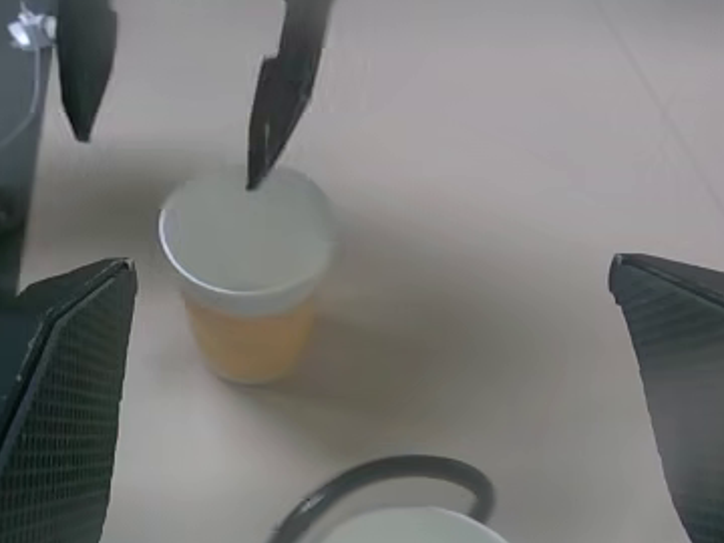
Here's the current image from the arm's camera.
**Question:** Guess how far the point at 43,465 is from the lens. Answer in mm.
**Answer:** 69 mm.

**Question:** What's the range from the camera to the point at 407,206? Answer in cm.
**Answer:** 44.8 cm.

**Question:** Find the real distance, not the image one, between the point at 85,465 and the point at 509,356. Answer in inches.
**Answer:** 13.0 in.

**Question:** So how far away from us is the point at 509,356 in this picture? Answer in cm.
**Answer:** 39.5 cm.

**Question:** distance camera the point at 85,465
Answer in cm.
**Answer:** 8.1 cm.

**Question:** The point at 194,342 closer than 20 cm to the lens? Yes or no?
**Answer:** No.

